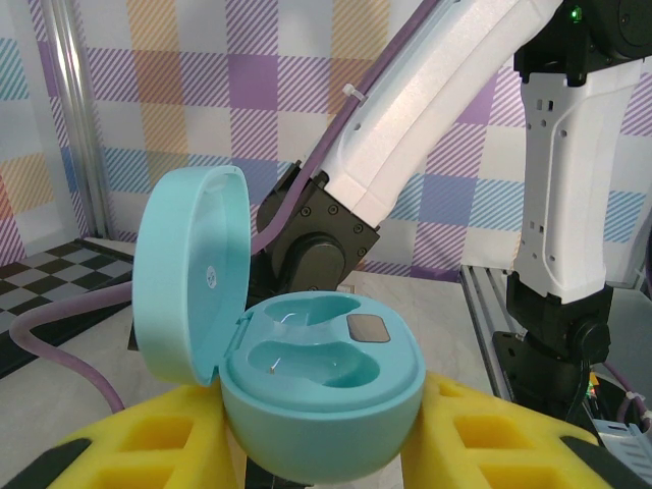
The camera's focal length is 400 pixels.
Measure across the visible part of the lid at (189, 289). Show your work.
Real size ≈ 4.2 cm
Edge pixels: (183, 382), (198, 167)
Apparent size = √((198 − 183)² + (382 − 167)²) = 216 px
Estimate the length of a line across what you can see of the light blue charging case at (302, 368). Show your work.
Real size ≈ 6.5 cm
Edge pixels: (142, 222), (396, 454)
Apparent size = √((396 − 142)² + (454 − 222)²) = 344 px
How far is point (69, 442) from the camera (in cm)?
6.7
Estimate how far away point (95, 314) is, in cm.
52.3
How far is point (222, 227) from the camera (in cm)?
10.4
